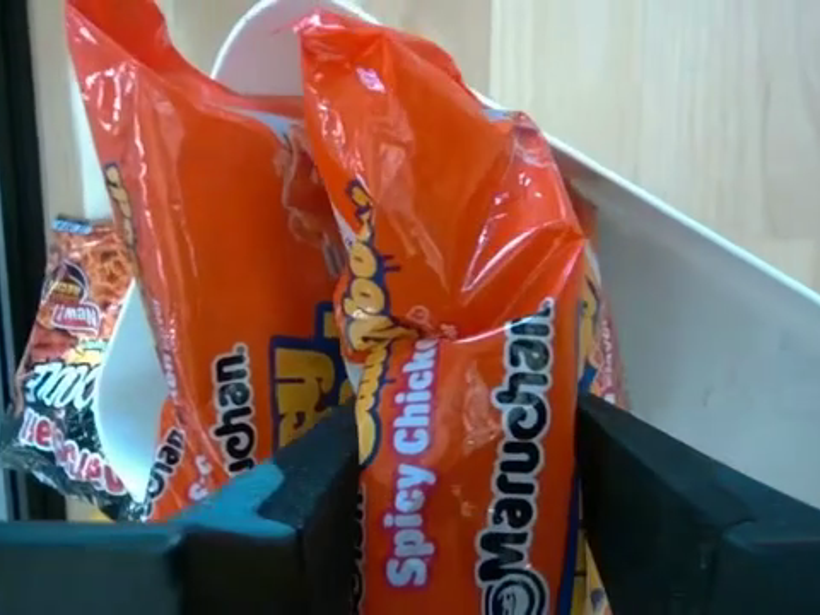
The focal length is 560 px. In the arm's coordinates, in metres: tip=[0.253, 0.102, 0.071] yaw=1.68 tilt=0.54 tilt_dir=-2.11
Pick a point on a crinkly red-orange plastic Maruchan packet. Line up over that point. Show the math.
Crinkly red-orange plastic Maruchan packet: at (448, 325)
Going straight down, the gripper lands at: (469, 409)
Gap right in the picture ≈ 0.005 m, after correcting for the viewing angle (in raw pixels, the point is left of the landing spot)
Gap up in the picture ≈ 0.018 m
Picture right, in the arm's axes = (cos(yaw), sin(yaw)) = (cos(1.68), sin(1.68)) = (-0.109, 0.994)
Picture up, in the arm's axes = (-sin(yaw), cos(yaw)) = (-0.994, -0.109)
Move = gap right × picture right + gap up × picture up = 0.005 × (-0.109, 0.994) + 0.018 × (-0.994, -0.109) = (-0.018, 0.003) m
Target = tip + move = (0.253, 0.102) + (-0.018, 0.003) = (0.235, 0.105) m
Distance to move = √((-0.018)² + 0.003²) = 0.018 m
Already lined up (within 0.02 m)? 0.018 < 0.02, so yes
